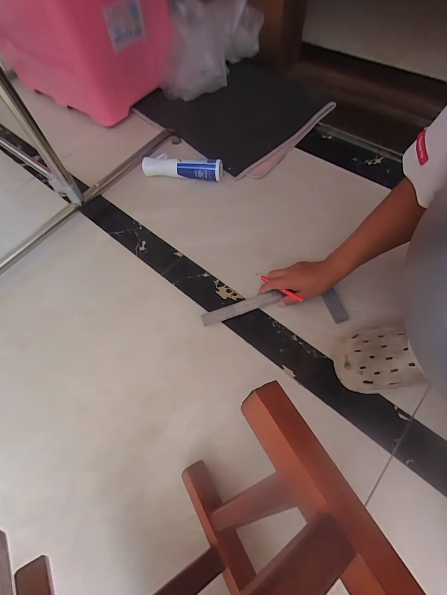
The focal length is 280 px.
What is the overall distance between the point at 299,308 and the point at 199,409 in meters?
0.303

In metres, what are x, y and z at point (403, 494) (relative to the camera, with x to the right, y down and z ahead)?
(0.299, 0.328, 0.467)

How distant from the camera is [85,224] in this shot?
76.5 centimetres

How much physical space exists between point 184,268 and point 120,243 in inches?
7.73

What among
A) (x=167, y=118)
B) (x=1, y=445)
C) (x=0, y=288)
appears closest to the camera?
(x=1, y=445)

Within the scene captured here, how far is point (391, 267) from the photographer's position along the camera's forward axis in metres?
0.598

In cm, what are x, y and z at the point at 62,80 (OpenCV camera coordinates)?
(-57.7, -77.6, 100.4)

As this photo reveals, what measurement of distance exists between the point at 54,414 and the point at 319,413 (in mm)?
522

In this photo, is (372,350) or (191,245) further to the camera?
(191,245)

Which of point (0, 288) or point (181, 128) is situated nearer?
point (0, 288)

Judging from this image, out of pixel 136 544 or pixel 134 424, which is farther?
pixel 134 424

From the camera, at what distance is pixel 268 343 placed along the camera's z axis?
0.605 meters

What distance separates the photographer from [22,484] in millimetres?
515

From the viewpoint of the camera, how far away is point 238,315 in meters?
0.631

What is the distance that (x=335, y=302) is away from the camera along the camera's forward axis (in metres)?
0.625

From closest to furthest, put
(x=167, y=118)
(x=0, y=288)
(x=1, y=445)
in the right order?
(x=1, y=445) → (x=0, y=288) → (x=167, y=118)

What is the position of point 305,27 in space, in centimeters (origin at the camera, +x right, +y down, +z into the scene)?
(40.4, -133.7, 138.6)

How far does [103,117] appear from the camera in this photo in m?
1.133

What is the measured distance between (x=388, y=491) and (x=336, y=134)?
3.169 ft

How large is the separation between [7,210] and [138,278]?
20.65 inches

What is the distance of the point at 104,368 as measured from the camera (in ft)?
1.959

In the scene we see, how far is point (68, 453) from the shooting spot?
1.762 ft

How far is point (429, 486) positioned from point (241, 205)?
720 millimetres
